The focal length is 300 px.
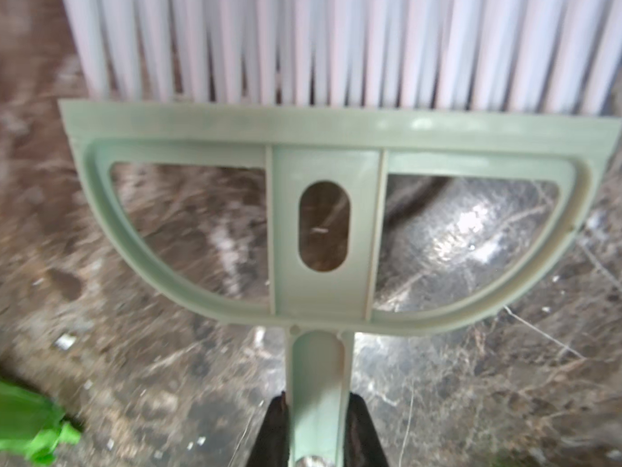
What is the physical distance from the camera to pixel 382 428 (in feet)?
0.438

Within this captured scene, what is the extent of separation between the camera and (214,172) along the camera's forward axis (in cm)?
11.0

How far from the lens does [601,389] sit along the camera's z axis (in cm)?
11.4

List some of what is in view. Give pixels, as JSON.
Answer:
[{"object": "pale green brush", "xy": [324, 126]}]

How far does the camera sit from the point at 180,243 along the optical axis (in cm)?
12.0

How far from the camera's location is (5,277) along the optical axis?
0.451 feet

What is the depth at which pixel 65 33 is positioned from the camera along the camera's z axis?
103 mm

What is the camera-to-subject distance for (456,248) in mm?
105

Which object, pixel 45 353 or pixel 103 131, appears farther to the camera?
pixel 45 353

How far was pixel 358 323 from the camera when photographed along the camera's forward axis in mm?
74

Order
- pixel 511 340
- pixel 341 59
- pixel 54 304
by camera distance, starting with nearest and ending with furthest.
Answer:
pixel 341 59 → pixel 511 340 → pixel 54 304

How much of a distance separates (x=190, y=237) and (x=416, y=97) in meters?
0.093

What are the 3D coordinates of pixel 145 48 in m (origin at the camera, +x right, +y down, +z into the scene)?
(-0.034, -0.035, 0.063)

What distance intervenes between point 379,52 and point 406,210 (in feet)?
0.180

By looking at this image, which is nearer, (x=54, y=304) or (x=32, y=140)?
(x=32, y=140)

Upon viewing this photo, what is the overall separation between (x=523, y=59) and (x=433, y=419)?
127mm

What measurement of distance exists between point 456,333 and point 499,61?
0.089m

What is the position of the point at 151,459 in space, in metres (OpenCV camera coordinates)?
(-0.086, 0.114, 0.162)
